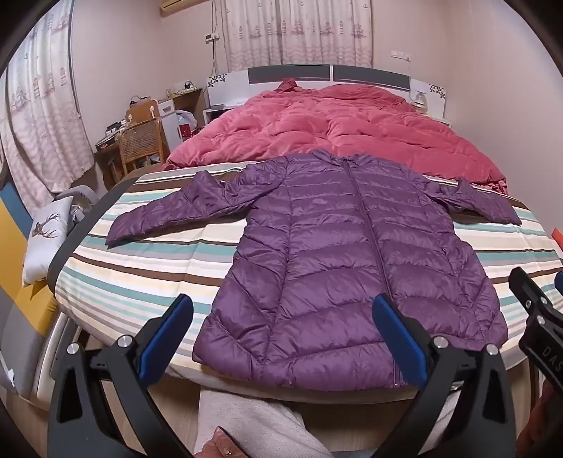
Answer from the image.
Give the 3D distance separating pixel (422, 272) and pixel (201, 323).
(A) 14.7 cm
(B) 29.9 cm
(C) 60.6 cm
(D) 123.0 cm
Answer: (B)
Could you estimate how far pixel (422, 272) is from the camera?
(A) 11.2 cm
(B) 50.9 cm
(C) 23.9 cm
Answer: (C)
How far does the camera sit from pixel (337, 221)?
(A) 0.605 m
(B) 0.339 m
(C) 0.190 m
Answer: (B)
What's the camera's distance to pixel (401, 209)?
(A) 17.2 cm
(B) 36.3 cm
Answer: (B)
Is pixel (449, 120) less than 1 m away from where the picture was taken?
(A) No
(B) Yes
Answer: (A)
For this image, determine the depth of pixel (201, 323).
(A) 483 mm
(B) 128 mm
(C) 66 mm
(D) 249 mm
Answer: (D)
